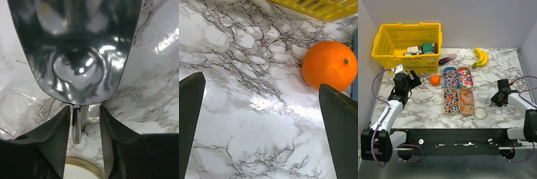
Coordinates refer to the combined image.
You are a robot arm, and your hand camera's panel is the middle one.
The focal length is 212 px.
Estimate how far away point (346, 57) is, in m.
0.277
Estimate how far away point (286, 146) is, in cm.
29.7
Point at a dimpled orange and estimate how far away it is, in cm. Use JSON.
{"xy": [330, 65], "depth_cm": 27.0}
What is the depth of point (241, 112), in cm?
28.4
